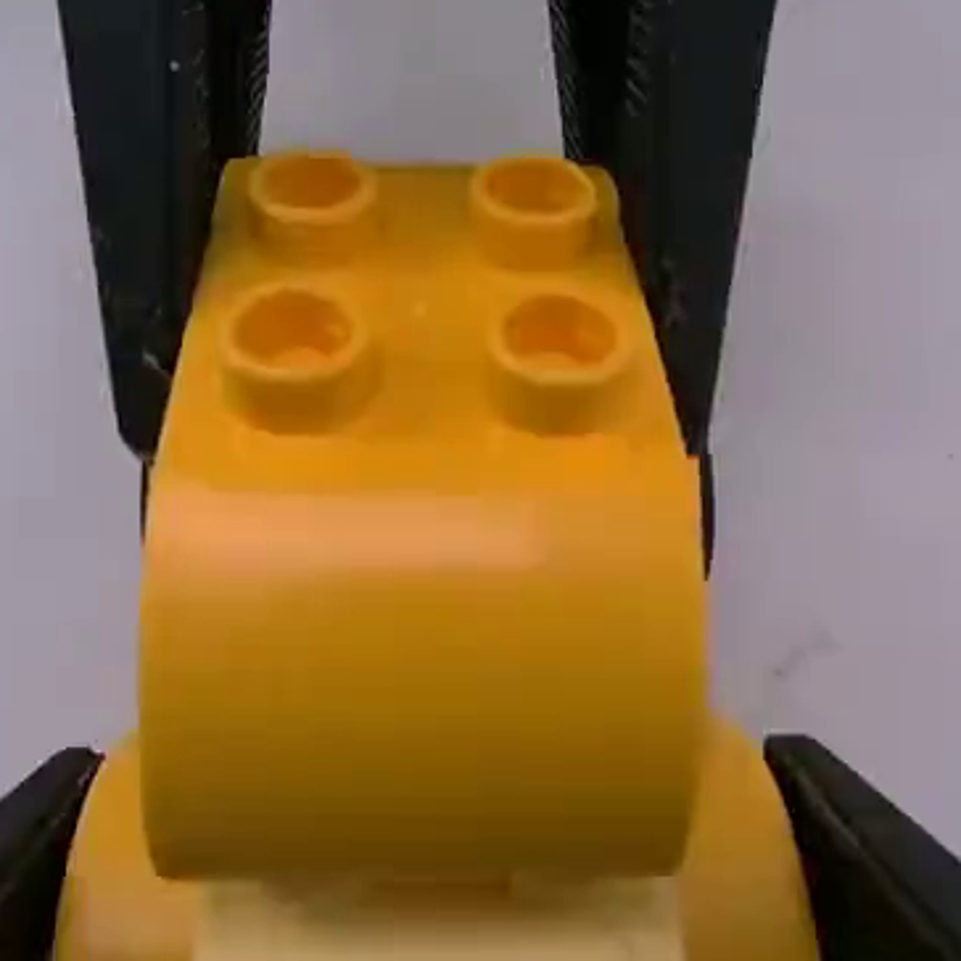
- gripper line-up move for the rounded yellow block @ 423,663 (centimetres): 0.1 left; 3.5 up
